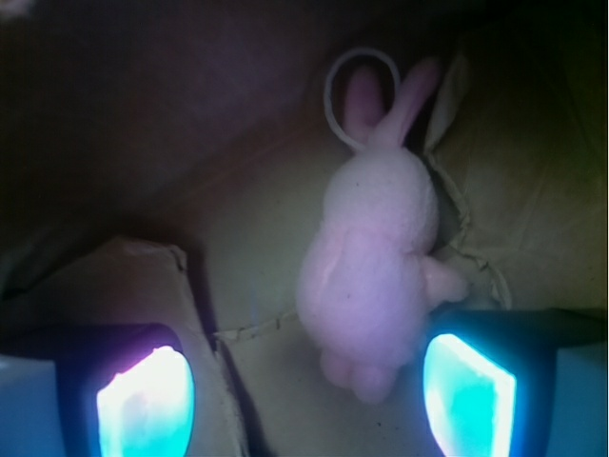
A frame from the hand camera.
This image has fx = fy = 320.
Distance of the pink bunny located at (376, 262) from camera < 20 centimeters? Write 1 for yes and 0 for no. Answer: 1
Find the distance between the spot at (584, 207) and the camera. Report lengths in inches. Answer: 3.9 inches.
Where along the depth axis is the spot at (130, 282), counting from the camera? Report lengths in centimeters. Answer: 13.0 centimeters or so.
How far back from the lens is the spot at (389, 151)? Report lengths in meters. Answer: The camera is 0.091 meters from the spot at (389, 151).
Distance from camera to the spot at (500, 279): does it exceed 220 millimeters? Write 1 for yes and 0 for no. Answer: 0
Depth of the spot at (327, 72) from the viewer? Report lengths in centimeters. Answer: Maybe 11.3 centimeters.
